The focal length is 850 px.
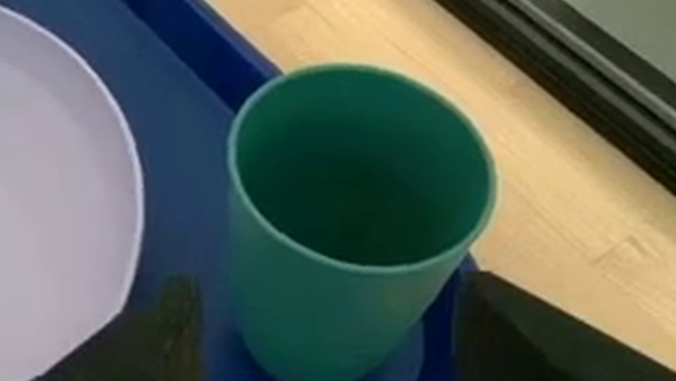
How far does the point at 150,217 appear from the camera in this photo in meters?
0.342

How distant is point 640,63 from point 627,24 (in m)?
0.127

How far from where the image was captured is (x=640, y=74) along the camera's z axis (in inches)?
71.27

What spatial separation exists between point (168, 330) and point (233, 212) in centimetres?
16.0

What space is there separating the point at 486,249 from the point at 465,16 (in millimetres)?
144

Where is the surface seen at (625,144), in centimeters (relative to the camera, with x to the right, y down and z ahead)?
(13.2, -2.2, 40.8)

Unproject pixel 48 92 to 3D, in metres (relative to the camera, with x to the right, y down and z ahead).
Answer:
(-0.121, -0.041, 0.340)

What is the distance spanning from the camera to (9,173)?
1.077 ft

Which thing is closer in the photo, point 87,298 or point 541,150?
point 87,298

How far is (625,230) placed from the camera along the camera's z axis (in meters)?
0.381

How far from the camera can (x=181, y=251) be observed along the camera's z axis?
33.4 cm

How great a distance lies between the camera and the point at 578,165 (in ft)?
1.315

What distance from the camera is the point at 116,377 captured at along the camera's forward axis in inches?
2.85

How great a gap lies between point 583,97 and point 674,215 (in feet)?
0.224

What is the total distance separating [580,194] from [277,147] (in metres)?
0.172

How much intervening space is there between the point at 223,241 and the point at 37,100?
98 millimetres

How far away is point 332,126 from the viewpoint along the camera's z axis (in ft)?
0.915

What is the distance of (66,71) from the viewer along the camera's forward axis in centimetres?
33.4

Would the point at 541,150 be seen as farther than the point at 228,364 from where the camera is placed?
Yes

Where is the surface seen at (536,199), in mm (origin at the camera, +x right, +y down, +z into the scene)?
(86, 4, 384)
